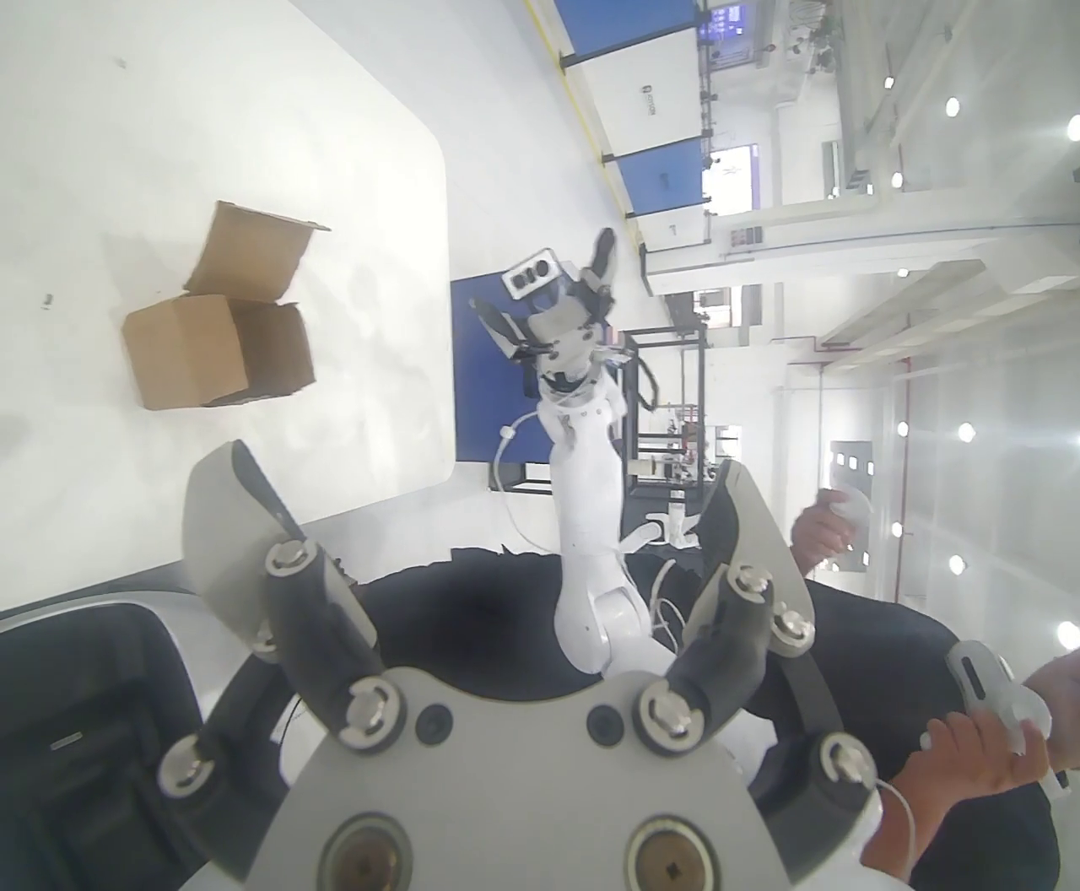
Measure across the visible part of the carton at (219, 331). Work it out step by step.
Real span ≈ 14.2 cm
Edge pixels: (213, 405), (230, 203)
Span in pixels = √((230 - 213)² + (405 - 203)²) = 203 px
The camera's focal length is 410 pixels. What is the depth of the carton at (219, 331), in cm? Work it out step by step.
Depth = focal length · real span / span in pixels = 410 · 14.2 / 203 = 28.7 cm
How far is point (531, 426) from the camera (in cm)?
82.9
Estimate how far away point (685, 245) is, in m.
5.624
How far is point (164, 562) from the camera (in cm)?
33.1
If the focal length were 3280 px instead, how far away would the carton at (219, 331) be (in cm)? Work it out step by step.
Depth = focal length · real span / span in pixels = 3280 · 14.2 / 203 = 229.4 cm
